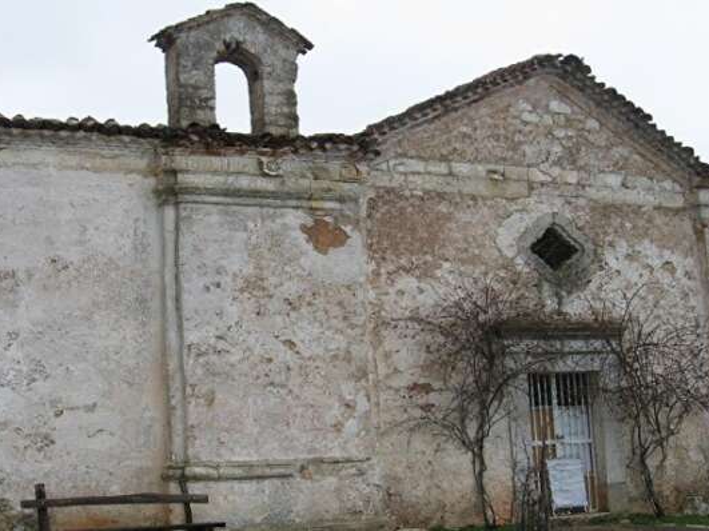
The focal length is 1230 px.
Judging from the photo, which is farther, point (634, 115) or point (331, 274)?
point (634, 115)

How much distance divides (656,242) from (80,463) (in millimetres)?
7435

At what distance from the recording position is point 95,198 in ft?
38.8

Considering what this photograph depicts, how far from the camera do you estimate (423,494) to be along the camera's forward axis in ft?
42.1

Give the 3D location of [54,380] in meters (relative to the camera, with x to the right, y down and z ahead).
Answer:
(-2.80, 1.08, 11.31)

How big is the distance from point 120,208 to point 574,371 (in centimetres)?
547

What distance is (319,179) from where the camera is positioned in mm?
12756

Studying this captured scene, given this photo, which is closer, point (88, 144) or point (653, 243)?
point (88, 144)

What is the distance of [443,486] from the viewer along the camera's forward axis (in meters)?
12.9

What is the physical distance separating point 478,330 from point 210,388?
10.3ft

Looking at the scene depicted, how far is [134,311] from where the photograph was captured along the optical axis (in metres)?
11.8

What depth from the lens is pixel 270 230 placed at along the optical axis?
12402 mm

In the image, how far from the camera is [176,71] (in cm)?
1292

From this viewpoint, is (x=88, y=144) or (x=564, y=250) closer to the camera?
(x=88, y=144)

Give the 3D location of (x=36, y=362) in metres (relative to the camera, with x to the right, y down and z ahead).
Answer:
(-2.95, 0.90, 11.26)

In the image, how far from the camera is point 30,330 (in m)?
11.3

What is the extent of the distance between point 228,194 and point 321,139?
3.94 ft

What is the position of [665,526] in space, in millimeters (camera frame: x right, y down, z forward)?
(3355, 2819, 13434)

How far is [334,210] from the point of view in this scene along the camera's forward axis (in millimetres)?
12788

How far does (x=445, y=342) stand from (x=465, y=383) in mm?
493

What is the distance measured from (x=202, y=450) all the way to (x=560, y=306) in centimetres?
464
